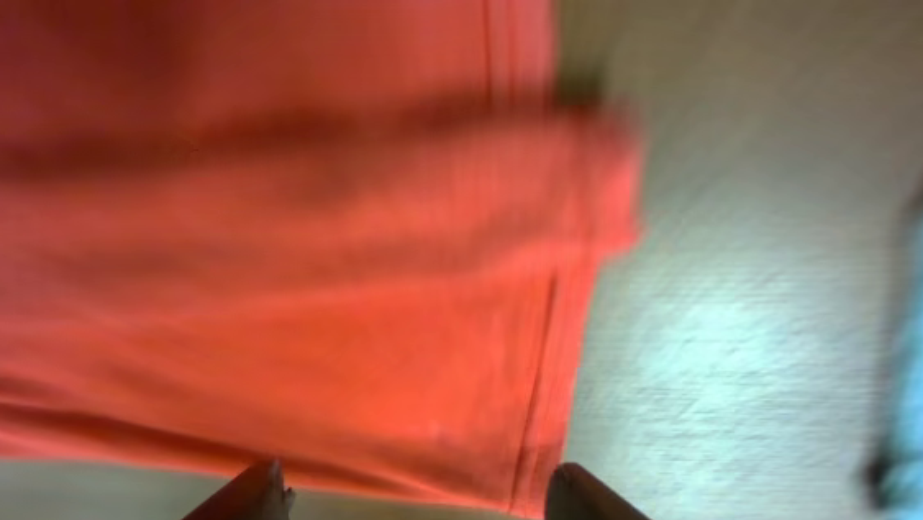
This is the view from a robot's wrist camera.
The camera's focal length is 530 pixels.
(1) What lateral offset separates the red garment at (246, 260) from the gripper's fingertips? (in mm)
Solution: About 58 mm to the left, I think.
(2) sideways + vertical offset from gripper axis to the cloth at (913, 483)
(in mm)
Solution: The gripper should go 170 mm to the right and 62 mm down.
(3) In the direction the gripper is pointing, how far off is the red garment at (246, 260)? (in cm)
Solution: It's 9.7 cm.
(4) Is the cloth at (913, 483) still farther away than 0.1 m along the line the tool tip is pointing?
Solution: nope
